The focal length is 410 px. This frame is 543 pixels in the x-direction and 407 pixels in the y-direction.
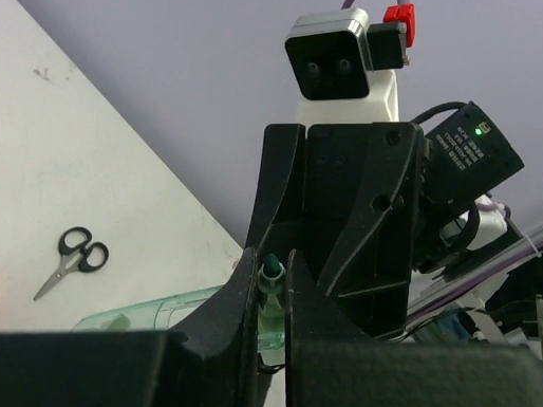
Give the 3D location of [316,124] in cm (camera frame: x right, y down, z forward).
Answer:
(2.5, -4.4, 23.1)

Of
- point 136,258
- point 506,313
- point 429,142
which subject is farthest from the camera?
point 506,313

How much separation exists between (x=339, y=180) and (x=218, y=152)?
1.956 feet

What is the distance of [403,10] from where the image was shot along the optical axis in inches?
8.47

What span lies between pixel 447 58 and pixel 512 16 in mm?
107

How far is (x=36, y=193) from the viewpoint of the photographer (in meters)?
0.507

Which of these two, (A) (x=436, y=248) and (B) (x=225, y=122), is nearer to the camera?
(A) (x=436, y=248)

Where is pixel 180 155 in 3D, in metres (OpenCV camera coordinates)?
(-0.174, -0.091, 0.801)

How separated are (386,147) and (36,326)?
38.7cm

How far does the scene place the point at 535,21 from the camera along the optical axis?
1.957 ft

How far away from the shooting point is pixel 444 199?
0.260 m

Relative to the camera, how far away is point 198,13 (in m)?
0.708

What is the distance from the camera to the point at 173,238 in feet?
2.159

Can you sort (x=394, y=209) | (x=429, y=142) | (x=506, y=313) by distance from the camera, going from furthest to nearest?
(x=506, y=313) → (x=429, y=142) → (x=394, y=209)

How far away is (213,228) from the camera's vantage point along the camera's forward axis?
2.523 ft

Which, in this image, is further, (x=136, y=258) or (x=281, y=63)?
(x=281, y=63)

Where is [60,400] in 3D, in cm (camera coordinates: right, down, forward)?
(-1.6, 1.5, 3.2)

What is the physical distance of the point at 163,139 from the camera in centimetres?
79.5

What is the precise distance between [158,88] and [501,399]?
2.622 feet

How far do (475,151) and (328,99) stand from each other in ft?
0.333

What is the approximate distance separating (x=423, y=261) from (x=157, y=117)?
60.9 cm

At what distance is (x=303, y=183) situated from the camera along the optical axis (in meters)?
0.218

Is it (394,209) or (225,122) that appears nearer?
(394,209)
